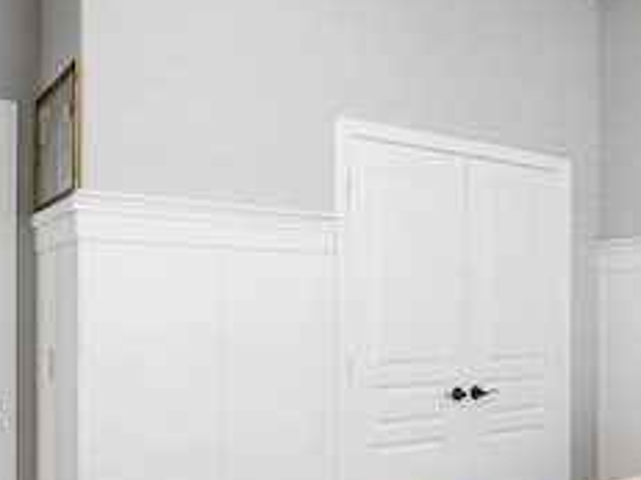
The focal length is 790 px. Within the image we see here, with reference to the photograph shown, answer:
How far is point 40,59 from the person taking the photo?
12.0 feet

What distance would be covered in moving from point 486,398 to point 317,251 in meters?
1.11

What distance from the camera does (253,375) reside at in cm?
324

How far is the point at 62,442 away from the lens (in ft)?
10.3

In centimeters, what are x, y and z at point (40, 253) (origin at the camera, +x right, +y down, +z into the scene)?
(-104, 8, 354)

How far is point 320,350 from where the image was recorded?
3376 millimetres

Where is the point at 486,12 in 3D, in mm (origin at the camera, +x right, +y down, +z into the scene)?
(838, -1121, 3928)

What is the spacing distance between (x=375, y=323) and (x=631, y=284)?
138cm

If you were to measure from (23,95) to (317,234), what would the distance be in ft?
4.19

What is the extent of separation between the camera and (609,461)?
3.87 m

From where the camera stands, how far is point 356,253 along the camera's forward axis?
3.50 meters

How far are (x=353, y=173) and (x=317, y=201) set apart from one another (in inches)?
8.5

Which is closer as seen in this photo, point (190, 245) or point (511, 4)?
point (190, 245)

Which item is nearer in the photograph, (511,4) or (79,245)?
(79,245)

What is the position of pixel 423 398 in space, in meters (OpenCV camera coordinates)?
(0.47, 0.73, 3.57)

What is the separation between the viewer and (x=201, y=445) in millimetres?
3113

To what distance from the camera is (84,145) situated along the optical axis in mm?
3028

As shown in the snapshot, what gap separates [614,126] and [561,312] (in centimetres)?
107

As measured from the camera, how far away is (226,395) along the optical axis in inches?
125

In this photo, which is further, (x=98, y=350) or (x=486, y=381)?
(x=486, y=381)

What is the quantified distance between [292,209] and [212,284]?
0.45m
